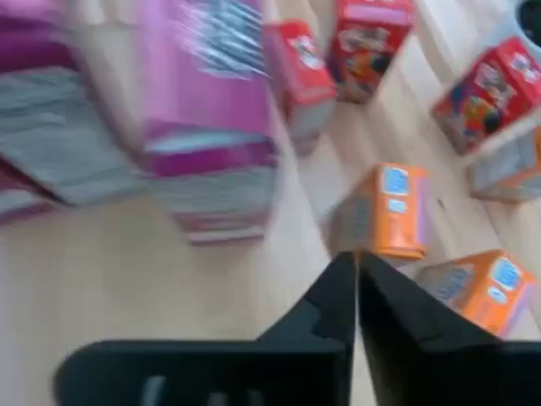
Q1. For the orange cardboard box at (381, 215) to come early in a sideways sweep across the picture, which side should the sweep start on, left or right?
A1. right

Q2. Would rotating the camera to the right push the orange cardboard box at (381, 215) further from the centre of view?
A2. no

